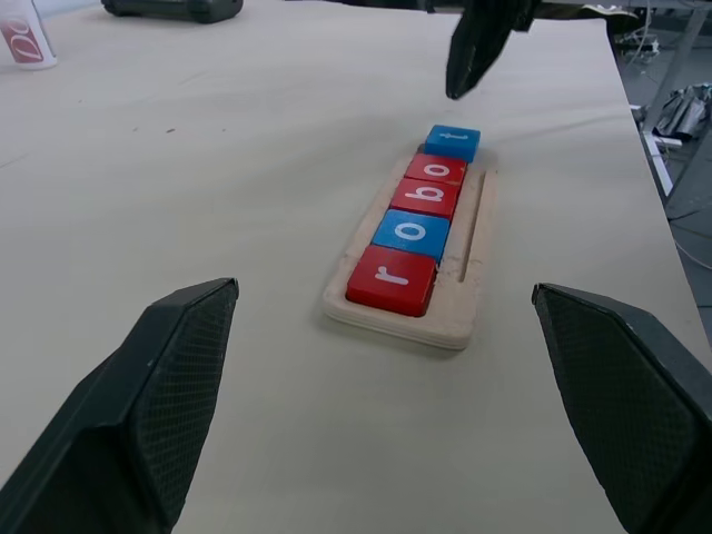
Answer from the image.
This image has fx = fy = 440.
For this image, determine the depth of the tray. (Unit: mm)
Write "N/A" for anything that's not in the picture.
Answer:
191
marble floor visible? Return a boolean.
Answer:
false
